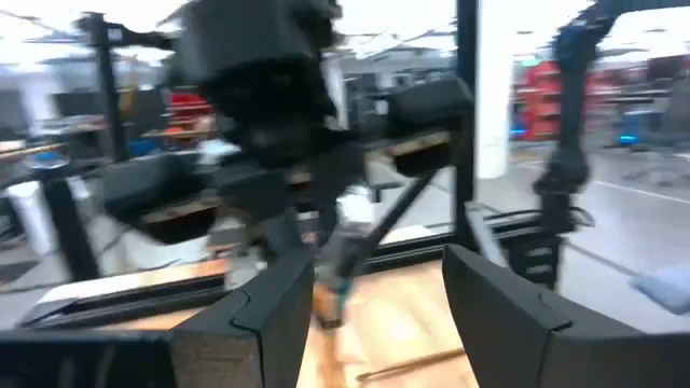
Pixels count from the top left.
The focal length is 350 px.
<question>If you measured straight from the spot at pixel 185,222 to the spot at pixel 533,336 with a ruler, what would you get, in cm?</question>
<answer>18.0 cm</answer>
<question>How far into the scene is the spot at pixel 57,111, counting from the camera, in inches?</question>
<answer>163.0 in</answer>
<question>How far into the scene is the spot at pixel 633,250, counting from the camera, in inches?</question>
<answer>101.2 in</answer>
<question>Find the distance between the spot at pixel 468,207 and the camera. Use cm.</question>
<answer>66.1 cm</answer>
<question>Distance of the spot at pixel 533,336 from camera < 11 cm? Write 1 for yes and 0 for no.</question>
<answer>1</answer>
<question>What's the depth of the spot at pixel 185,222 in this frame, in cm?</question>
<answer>19.3 cm</answer>
